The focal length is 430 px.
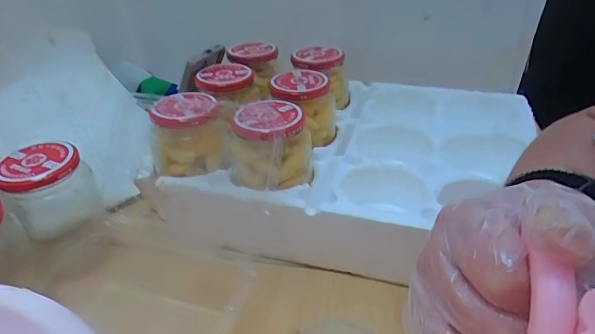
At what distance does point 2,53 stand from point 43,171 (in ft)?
0.70

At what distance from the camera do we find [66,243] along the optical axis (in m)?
0.42

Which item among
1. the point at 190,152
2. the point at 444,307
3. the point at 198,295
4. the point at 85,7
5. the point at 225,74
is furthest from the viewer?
the point at 85,7

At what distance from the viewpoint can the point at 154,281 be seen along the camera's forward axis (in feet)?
1.33

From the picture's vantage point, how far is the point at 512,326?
0.16 metres

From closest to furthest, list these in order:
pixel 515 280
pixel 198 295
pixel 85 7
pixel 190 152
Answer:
pixel 515 280 → pixel 198 295 → pixel 190 152 → pixel 85 7

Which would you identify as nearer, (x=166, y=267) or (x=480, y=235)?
(x=480, y=235)

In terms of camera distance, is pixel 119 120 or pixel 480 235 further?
pixel 119 120

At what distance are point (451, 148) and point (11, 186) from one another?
44.9cm

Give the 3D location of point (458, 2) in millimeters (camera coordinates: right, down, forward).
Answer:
(248, -253, 666)

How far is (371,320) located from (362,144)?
0.679ft

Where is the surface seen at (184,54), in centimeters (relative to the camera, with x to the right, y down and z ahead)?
(-20.5, -20.4, 78.5)

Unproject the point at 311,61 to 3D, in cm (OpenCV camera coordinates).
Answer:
(1.9, -14.2, 58.3)

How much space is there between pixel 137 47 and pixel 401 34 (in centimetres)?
50.4

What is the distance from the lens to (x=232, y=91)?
0.52 metres

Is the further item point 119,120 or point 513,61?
point 513,61

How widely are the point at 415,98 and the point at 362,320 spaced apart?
33.8cm

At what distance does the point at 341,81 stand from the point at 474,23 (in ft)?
1.10

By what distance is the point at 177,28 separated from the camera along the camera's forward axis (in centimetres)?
71.1

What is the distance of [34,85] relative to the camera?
52.4 cm

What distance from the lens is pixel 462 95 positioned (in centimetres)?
59.4

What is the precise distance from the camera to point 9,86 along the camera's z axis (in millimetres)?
500

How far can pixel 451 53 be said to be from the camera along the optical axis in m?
0.80
